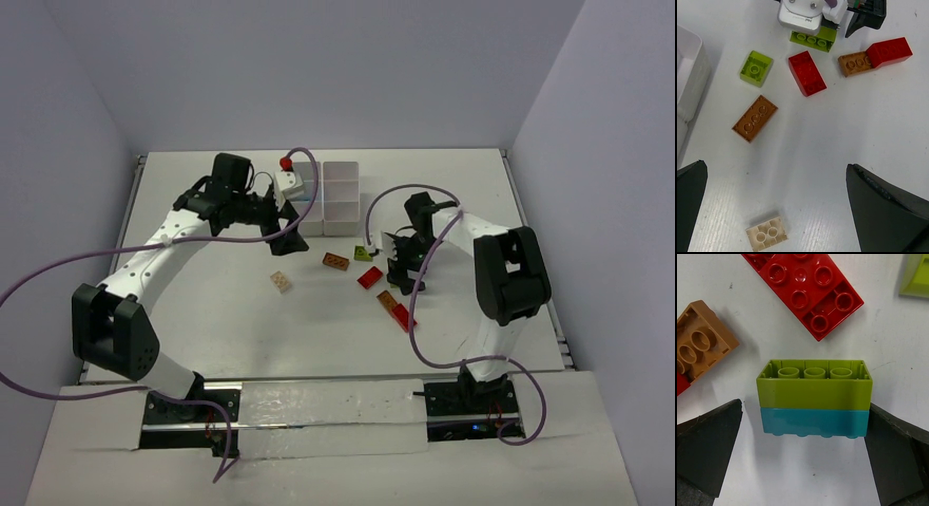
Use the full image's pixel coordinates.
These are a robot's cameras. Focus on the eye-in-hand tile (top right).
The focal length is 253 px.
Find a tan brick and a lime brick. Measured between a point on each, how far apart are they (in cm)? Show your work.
Tan brick: at (768, 232), depth ≈ 31.6 cm
Lime brick: at (755, 67), depth ≈ 35.7 cm
Gap across the image ≈ 21.8 cm
Depth gap = 35.7 − 31.6 = 4.1 cm
Straight-line distance = √(gap across the image² + depth gap²) = √(21.8² + 4.1²) = 22.2 cm
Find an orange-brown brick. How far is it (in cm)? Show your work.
Location: (755, 117)
Edges: (741, 135), (769, 100)
Size in pixels = √((769 − 741)² + (135 − 100)²) = 45 px
True size ≈ 6.3 cm
Depth = focal length × true size ÷ size in pixels = 253 × 6.3 ÷ 45 = 35.4 cm
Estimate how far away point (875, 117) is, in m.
0.380
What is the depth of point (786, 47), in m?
0.384
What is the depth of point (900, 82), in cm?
39.5
